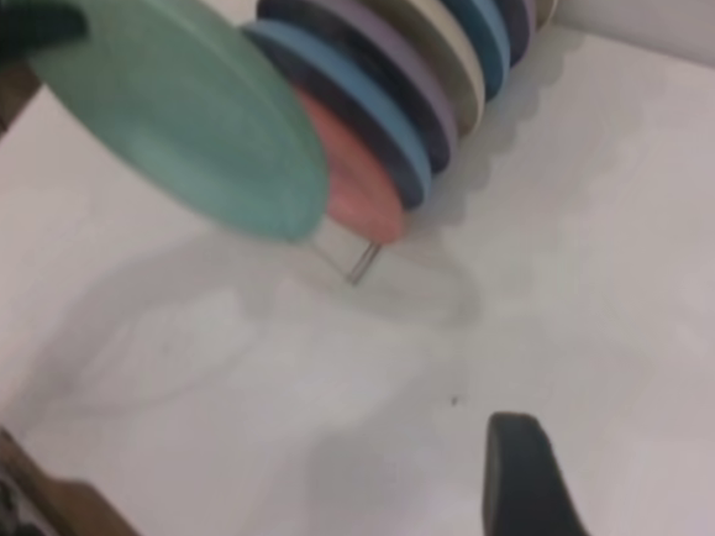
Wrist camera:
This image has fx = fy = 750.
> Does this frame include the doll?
No.
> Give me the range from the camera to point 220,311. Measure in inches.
27.7 inches.
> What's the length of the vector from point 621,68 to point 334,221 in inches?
10.9 inches.
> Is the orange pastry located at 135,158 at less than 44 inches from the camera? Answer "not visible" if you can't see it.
not visible
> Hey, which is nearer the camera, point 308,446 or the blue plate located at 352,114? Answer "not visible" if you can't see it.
The blue plate located at 352,114.
